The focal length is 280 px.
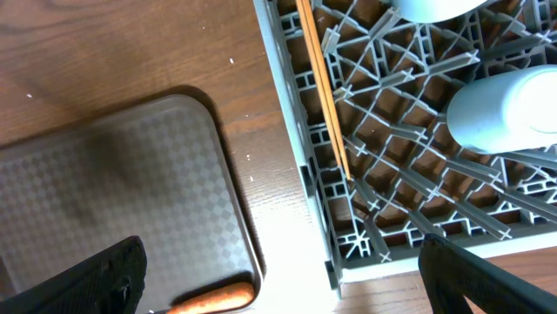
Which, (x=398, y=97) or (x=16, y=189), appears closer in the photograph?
(x=398, y=97)

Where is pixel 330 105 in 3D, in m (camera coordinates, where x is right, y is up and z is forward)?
(0.061, 0.056, 0.316)

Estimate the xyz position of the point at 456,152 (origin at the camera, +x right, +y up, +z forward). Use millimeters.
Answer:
(205, 4, 319)

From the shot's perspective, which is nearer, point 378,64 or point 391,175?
point 378,64

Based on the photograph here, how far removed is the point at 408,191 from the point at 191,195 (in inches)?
10.91

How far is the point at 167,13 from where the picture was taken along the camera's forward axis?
348 mm

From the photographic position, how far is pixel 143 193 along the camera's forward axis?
389 millimetres

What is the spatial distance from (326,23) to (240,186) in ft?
0.730

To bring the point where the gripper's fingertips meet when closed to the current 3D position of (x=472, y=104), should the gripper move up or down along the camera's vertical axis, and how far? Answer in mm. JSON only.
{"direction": "up", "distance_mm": 80}

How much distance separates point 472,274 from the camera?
0.069 meters

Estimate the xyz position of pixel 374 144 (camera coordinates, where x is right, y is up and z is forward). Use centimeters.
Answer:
(11.7, 1.3, 33.6)

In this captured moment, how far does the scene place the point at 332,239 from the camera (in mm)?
321

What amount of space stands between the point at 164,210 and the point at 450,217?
0.365 m

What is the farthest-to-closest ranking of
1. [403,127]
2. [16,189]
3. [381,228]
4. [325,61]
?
[16,189]
[381,228]
[325,61]
[403,127]

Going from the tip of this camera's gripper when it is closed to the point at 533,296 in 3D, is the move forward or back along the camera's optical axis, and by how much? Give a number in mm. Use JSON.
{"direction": "back", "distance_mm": 39}

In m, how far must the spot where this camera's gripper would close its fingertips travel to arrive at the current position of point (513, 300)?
0.062

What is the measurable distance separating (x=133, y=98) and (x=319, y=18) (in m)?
0.256

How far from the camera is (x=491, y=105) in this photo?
21.8 centimetres

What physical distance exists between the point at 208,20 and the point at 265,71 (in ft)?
0.309

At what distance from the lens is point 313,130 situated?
13.04 inches

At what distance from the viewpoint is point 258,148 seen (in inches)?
14.23

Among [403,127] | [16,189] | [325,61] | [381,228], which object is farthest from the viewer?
[16,189]

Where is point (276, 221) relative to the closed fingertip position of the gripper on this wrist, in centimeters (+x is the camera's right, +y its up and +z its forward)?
(0.1, -5.1, 27.9)

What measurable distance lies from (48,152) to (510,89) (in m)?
0.533

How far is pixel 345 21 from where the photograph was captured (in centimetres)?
30.3

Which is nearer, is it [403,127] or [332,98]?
[403,127]

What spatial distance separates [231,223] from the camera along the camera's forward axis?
14.95 inches
